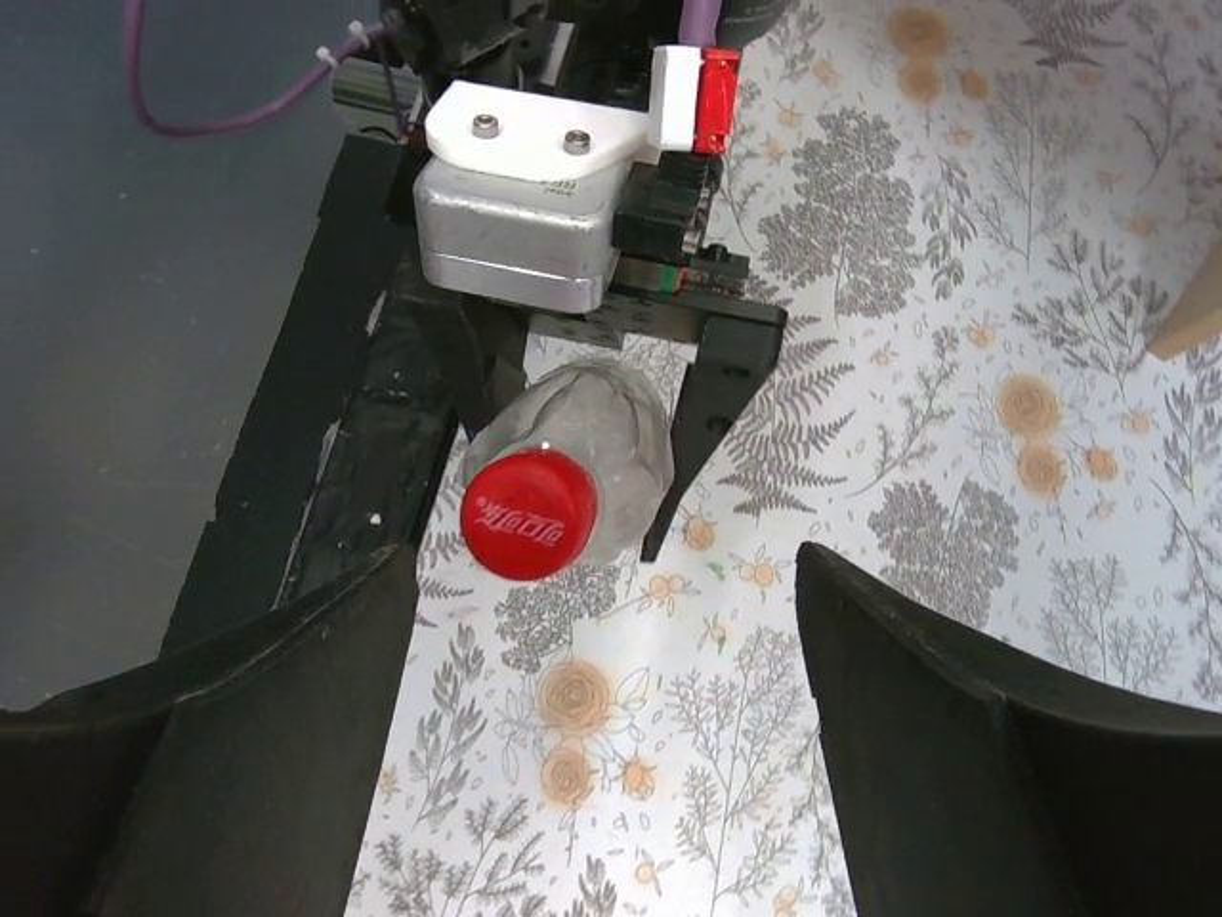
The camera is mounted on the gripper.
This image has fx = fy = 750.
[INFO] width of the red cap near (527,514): 3 cm
